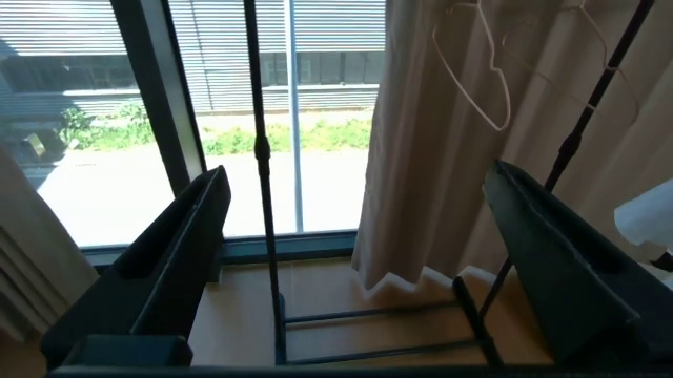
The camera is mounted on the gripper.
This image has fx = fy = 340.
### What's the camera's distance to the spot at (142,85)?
92.6 cm

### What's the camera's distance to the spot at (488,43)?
83.0 cm

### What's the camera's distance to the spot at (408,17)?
81.9 cm

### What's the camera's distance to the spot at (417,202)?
118.2 cm

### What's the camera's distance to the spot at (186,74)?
107.8 cm

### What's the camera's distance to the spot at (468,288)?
141.0 cm

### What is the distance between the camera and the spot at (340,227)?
155.4 cm

